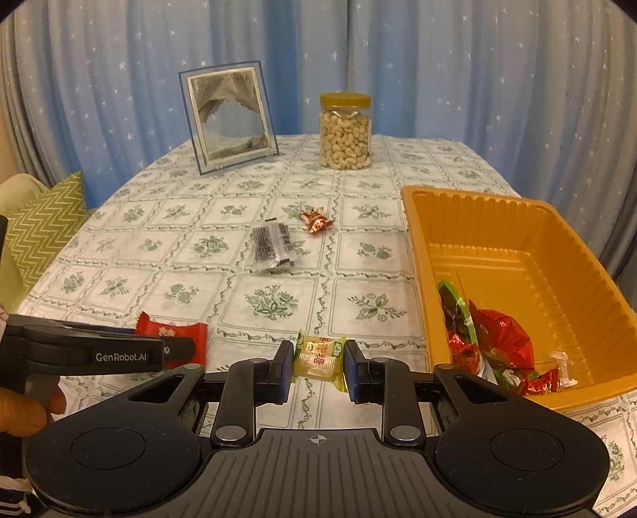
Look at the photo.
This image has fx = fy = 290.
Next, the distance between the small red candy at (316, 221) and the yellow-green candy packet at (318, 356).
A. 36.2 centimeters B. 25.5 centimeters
B. 25.5 centimeters

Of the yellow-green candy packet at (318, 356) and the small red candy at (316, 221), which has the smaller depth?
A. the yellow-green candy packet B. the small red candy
A. the yellow-green candy packet

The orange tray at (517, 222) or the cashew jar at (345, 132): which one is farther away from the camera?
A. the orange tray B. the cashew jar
B. the cashew jar

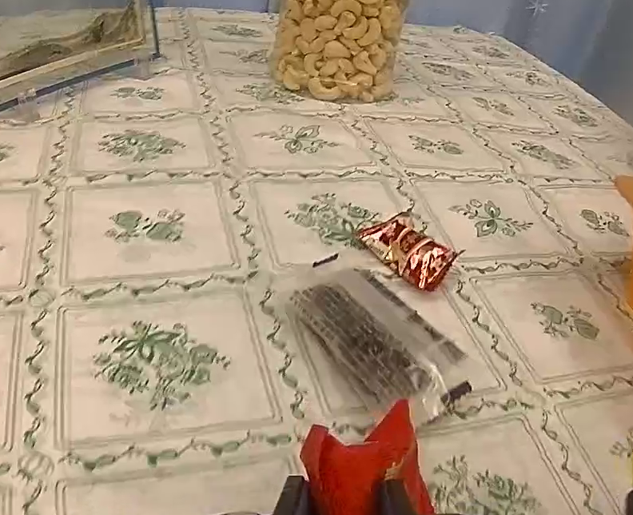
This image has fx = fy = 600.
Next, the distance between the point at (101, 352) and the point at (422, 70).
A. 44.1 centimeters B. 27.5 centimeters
A. 44.1 centimeters

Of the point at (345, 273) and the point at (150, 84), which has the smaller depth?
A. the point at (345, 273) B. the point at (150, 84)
A. the point at (345, 273)

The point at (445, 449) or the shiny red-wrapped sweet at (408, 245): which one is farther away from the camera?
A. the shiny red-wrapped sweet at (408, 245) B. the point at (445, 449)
A. the shiny red-wrapped sweet at (408, 245)

